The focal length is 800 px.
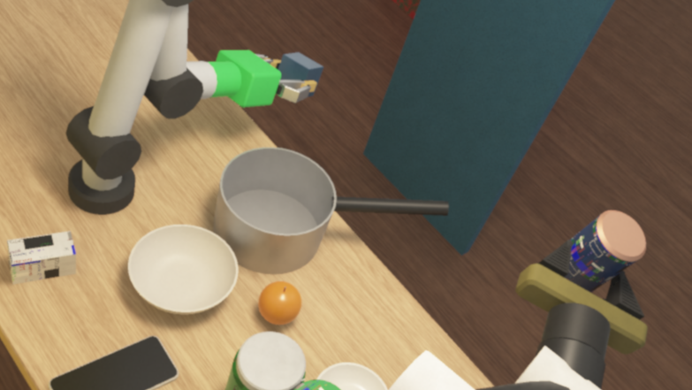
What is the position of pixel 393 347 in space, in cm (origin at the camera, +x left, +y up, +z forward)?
(-6.8, -21.6, 113.3)

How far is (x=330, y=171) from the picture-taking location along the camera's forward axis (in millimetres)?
2668

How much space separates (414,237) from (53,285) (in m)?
1.616

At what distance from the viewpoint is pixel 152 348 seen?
103.0 centimetres

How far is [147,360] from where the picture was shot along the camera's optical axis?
101.7 cm

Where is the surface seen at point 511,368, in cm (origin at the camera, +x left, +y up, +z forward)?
(-48.2, -50.5, 231.5)

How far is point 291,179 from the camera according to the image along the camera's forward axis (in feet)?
4.089

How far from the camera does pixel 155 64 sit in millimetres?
1056

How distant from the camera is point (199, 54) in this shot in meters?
2.900

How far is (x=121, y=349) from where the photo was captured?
1.018 m

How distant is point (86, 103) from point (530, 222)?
1.811m

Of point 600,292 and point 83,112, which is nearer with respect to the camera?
point 83,112

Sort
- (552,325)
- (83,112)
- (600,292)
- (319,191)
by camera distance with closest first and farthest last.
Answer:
(552,325)
(83,112)
(319,191)
(600,292)

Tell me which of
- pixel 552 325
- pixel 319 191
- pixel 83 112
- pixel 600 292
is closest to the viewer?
pixel 552 325

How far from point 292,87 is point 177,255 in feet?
1.078

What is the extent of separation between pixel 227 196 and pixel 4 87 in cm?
40.6

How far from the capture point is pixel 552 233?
2738 millimetres

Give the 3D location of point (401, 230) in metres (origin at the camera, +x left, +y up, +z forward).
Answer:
(-0.180, -0.114, 2.570)

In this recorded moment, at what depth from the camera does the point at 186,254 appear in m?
1.141

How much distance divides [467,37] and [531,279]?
4.715ft

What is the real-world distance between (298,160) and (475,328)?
1.330m

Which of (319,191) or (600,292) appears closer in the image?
(319,191)

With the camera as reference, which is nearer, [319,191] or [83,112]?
[83,112]
